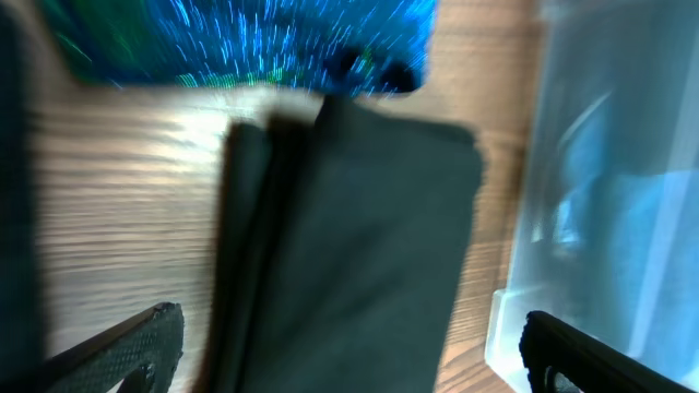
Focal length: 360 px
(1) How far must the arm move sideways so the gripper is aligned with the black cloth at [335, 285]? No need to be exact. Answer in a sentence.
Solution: In the left-right direction, the black cloth at [335, 285] is displaced from the claw by 6 millimetres to the left.
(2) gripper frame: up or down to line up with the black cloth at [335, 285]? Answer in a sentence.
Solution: In gripper coordinates, the vertical direction toward the black cloth at [335, 285] is down.
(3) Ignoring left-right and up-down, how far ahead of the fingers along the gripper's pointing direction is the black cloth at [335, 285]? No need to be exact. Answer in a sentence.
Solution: The fingertips would draw level with the black cloth at [335, 285] after a forward move of 51 millimetres.
